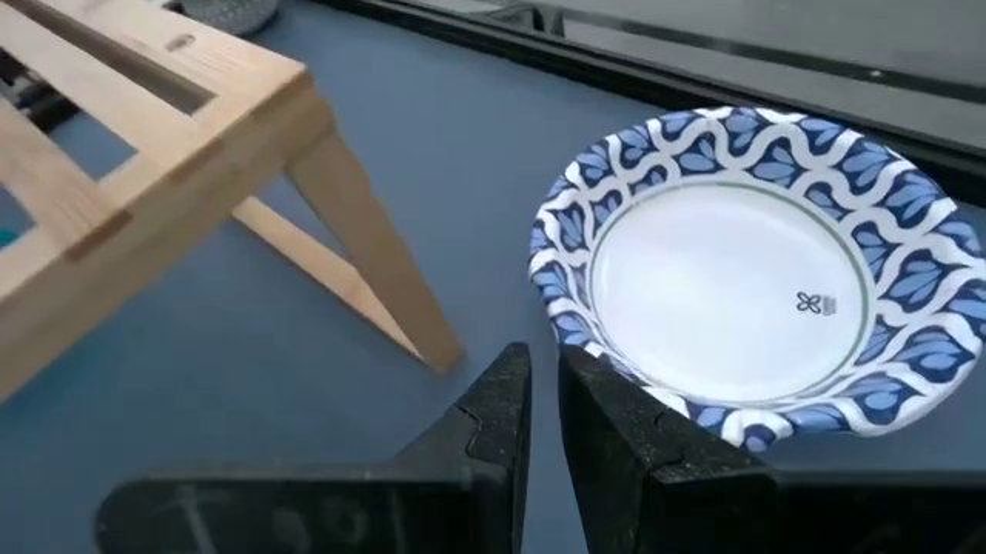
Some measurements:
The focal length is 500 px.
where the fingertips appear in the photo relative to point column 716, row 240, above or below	below
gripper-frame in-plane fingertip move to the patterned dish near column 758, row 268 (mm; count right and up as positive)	(+123, -30)
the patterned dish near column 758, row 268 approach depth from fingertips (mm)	148
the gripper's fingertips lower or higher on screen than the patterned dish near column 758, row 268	lower
